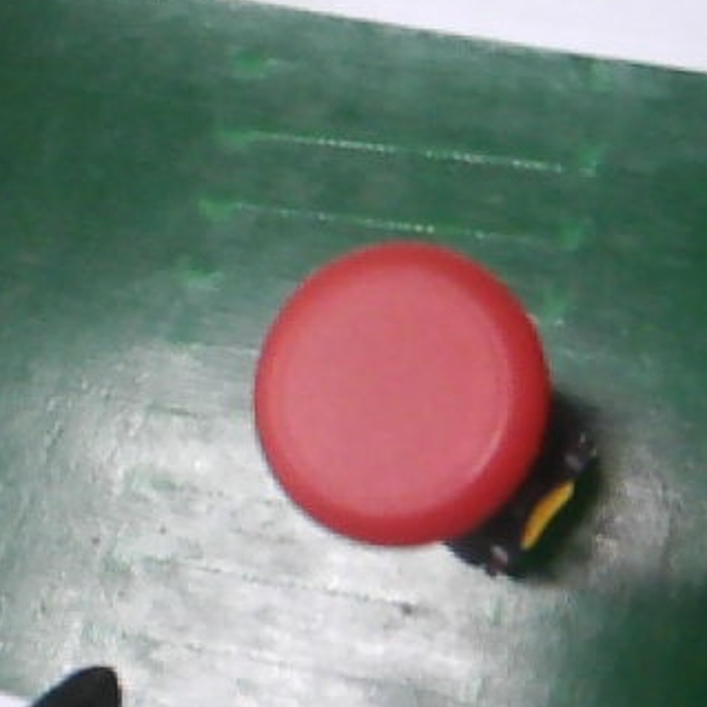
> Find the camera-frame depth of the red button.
Depth: 140mm.
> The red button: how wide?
I'd put it at 38mm.
